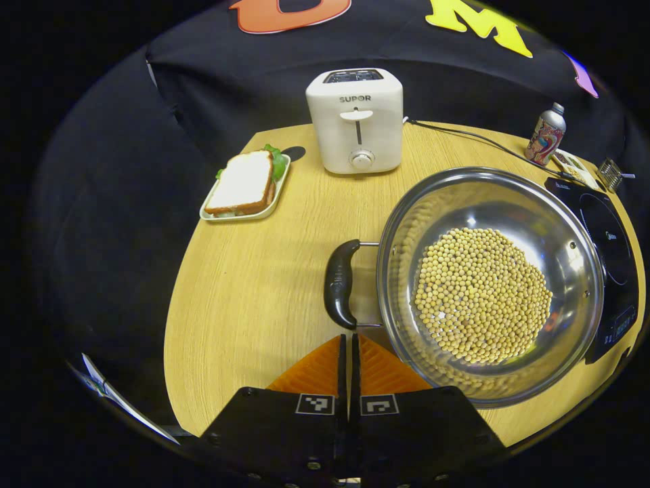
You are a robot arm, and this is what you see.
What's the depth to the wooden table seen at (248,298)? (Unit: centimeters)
23.3 centimeters
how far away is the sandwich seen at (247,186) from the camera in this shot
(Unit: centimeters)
28.5 centimeters
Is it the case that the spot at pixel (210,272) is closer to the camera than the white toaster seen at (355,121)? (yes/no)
no
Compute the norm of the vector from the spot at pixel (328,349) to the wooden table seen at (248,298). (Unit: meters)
0.144 meters
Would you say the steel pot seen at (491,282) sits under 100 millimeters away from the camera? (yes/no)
no
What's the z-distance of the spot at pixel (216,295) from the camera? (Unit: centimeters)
24.2 centimeters
